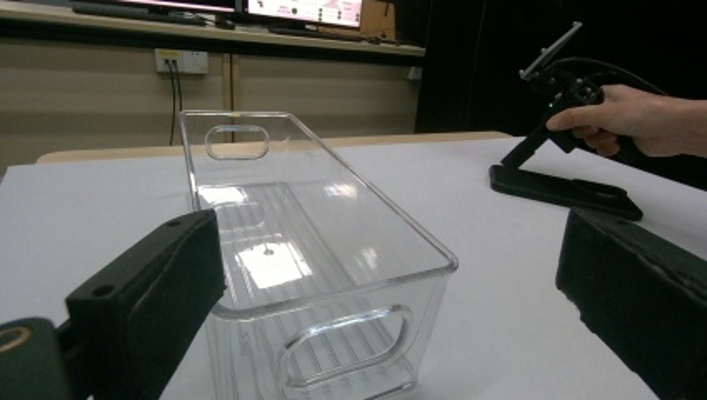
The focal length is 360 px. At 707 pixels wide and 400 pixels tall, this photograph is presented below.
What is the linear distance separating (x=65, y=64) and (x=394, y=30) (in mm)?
1797

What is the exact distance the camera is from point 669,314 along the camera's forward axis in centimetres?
6.3

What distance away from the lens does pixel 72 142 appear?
1.24m

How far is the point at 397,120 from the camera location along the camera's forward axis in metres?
2.05

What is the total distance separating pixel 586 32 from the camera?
1.23m

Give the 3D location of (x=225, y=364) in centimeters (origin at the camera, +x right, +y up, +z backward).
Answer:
(-4.5, -5.8, -12.6)

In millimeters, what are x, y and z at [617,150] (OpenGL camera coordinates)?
(301, 56, -410)

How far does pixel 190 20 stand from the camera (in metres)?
1.46

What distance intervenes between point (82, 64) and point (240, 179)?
46.81 inches

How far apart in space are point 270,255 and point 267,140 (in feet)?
0.40

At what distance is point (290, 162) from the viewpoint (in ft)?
1.14

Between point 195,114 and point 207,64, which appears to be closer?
point 195,114

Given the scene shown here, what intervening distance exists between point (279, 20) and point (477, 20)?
930mm

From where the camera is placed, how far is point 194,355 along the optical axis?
0.19 meters

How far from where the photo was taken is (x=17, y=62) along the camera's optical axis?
1085 millimetres

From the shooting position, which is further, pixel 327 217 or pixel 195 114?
pixel 195 114

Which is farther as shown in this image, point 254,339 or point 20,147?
point 20,147

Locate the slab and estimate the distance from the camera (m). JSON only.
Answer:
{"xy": [567, 190], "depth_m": 0.435}
